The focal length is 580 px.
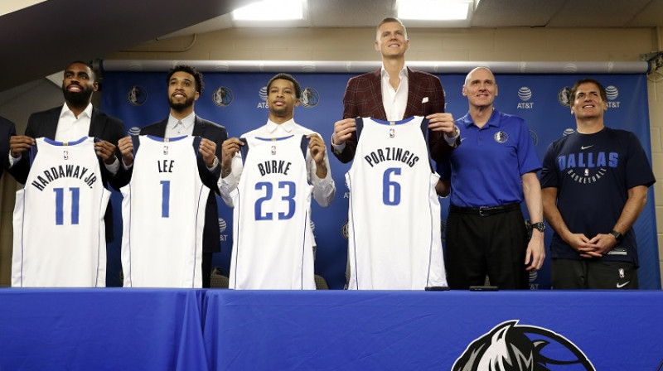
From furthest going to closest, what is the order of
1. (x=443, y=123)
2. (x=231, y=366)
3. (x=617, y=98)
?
(x=617, y=98) > (x=443, y=123) > (x=231, y=366)

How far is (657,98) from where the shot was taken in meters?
4.79

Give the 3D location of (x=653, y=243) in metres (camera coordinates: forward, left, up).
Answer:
(4.39, -2.44, -0.44)

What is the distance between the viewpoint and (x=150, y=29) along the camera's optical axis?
3898mm

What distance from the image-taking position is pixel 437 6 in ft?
15.1

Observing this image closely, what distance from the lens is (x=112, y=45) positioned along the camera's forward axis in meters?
4.03

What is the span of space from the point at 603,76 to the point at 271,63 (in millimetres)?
2672

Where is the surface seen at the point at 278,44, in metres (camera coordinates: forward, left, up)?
(4.99, 0.46, 1.21)

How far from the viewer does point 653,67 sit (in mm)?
4684

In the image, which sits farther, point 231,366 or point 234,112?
point 234,112

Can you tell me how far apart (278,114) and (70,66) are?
1.23m

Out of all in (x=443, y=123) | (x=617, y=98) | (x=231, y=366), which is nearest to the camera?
(x=231, y=366)

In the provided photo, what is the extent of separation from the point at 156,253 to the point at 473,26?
11.2 feet

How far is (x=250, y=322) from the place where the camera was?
1844 mm

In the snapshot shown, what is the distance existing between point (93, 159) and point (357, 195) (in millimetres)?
1341

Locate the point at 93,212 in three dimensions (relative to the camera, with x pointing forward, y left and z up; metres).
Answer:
(2.85, 1.17, -0.13)

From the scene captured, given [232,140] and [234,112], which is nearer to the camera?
[232,140]

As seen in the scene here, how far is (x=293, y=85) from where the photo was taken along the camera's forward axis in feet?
10.4

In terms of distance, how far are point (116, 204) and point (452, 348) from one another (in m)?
3.46

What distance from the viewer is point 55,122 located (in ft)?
10.6

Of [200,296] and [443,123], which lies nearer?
[200,296]

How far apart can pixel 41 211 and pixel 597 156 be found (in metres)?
2.94

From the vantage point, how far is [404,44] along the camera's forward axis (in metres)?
3.01
